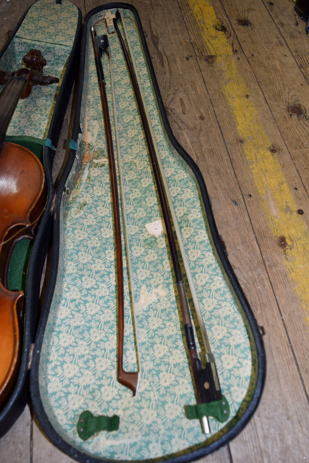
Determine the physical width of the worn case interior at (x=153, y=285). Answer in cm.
Approximately 30.3 cm.
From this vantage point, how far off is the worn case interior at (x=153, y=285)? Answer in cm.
Approximately 66.8 cm.
